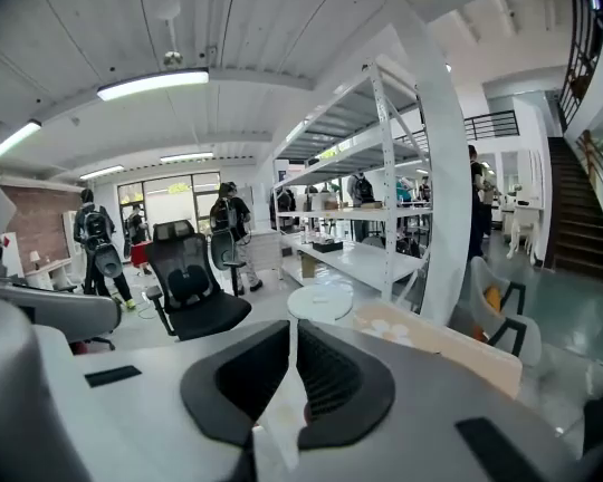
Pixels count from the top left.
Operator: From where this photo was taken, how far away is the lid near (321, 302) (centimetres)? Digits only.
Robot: 32
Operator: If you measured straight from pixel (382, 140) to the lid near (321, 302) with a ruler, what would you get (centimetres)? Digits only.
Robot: 86
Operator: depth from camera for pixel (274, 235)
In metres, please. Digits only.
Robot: 2.30
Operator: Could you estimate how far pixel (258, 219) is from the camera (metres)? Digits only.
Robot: 4.71
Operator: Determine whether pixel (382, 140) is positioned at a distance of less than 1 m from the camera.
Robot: Yes
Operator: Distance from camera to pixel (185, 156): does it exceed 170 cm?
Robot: Yes
